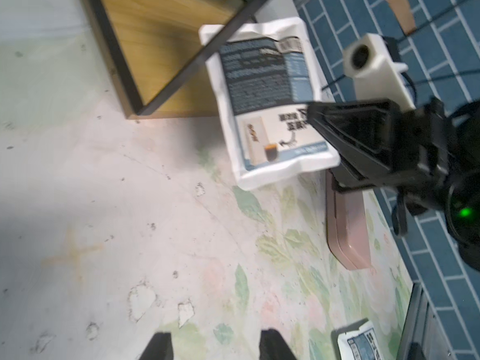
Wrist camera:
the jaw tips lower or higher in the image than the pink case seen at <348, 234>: lower
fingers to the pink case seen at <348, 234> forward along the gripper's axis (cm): 22.9
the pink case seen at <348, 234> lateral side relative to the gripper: right
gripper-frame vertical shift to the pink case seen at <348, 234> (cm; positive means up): -13.8
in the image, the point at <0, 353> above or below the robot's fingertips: below
